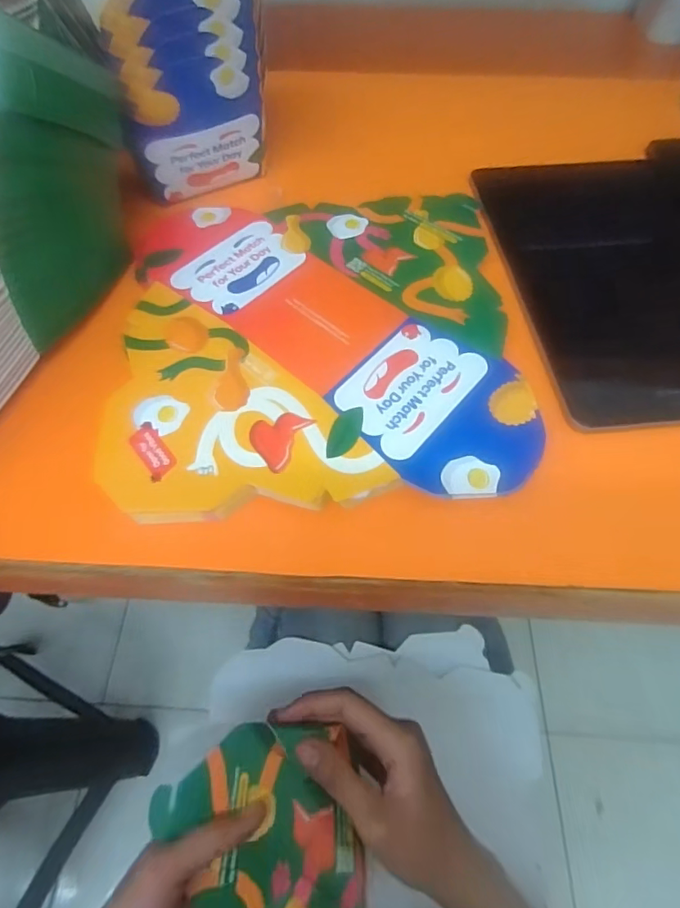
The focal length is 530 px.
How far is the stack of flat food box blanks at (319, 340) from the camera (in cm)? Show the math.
Opposite edges: (98, 438), (546, 435)
Actual size ≈ 29.2 cm
Apparent size = √((546 - 98)² + (438 - 435)²) = 448 px
Depth = focal length × actual size / apparent size = 530 × 29.2 / 448 = 34.5 cm
